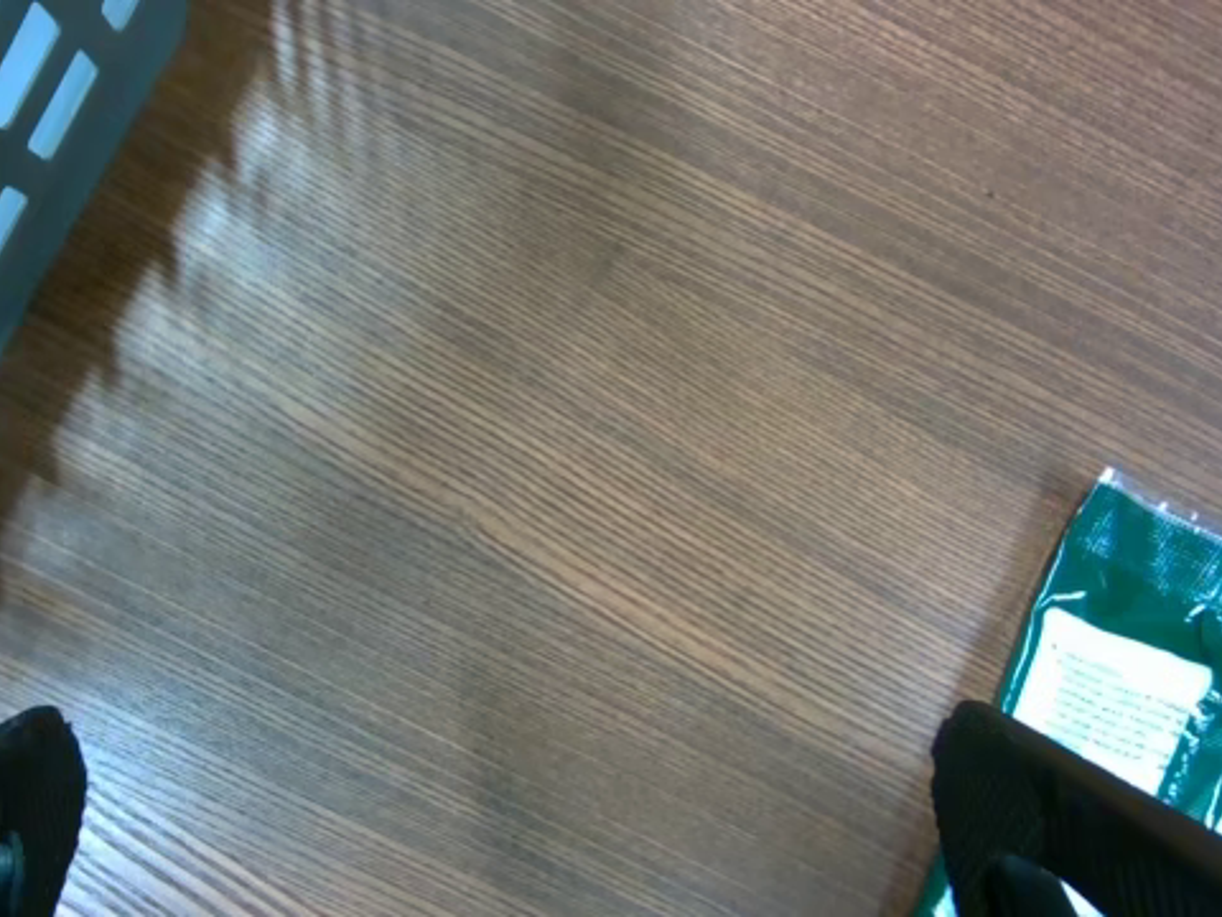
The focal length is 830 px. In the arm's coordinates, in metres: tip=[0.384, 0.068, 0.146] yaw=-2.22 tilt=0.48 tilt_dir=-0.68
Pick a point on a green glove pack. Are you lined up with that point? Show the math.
Green glove pack: at (1164, 676)
Where the gripper would land: (503, 582)
Gap right in the picture: about 0.201 m
Gap up in the picture: about -0.026 m
Picture right, in the arm's axes = (cos(yaw), sin(yaw)) = (cos(-2.22), sin(-2.22)) = (-0.605, -0.797)
Picture up, in the arm's axes = (-sin(yaw), cos(yaw)) = (0.797, -0.605)
Move = gap right * picture right + gap up * picture up = 0.201 * (-0.605, -0.797) + (-0.026) * (0.797, -0.605) = (-0.142, -0.144) m
New position = tip + move = (0.384, 0.068) + (-0.142, -0.144) = (0.242, -0.076) m
Distance to move = sqrt((-0.142)^2 + (-0.144)^2) = 0.202 m
Lined up (within 0.02 m)? 0.202 >= 0.02, so no
